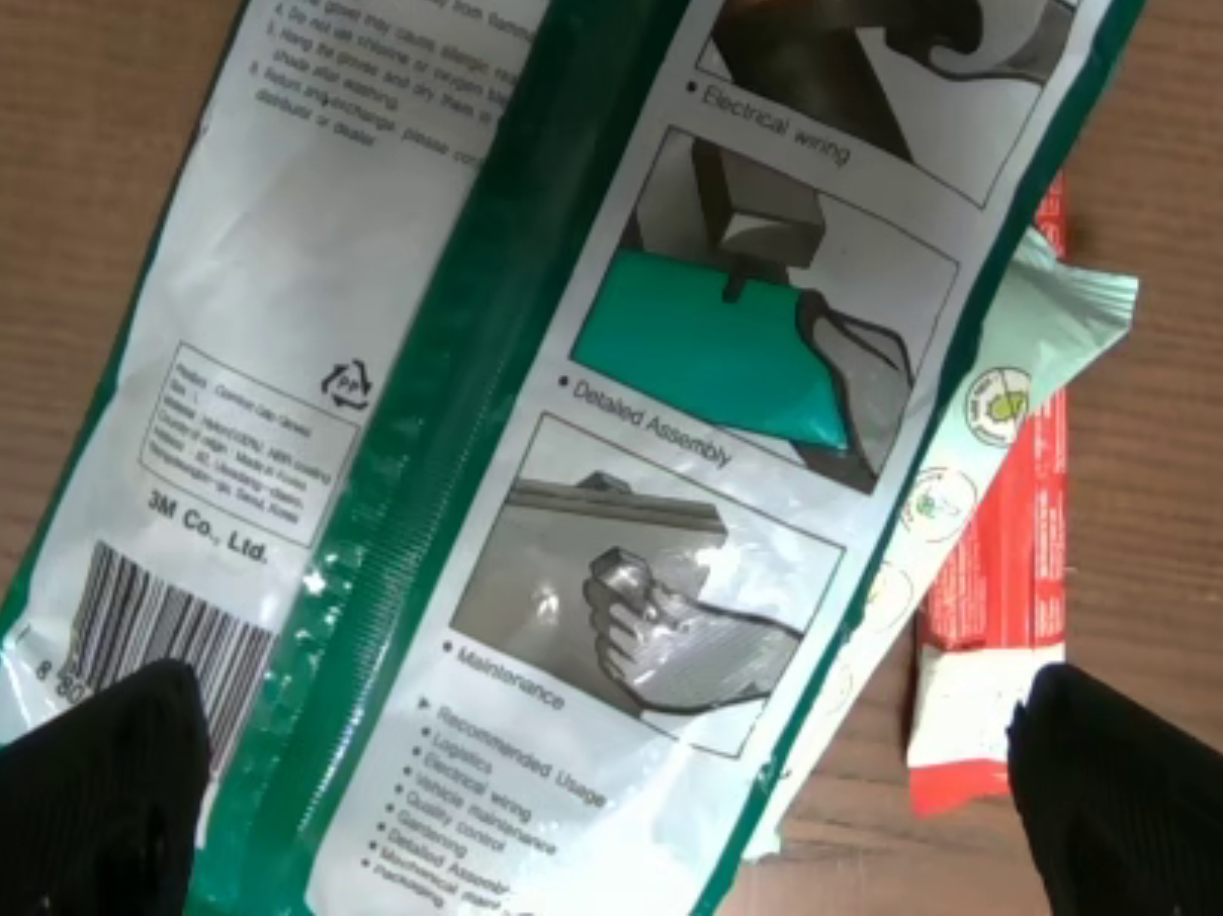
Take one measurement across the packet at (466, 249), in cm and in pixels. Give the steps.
Real size ≈ 12.7 cm
Opposite edges: (202, 124), (912, 462)
Size in the image = √((912 - 202)² + (462 - 124)²) = 786 px
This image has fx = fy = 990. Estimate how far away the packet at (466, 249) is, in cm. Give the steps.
Depth = focal length · real size / size in the image = 990 · 12.7 / 786 = 16.0 cm
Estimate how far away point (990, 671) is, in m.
0.184
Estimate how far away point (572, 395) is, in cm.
15.1
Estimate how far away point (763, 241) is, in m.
0.146
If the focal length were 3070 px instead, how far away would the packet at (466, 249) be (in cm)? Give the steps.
Depth = focal length · real size / size in the image = 3070 · 12.7 / 786 = 49.6 cm
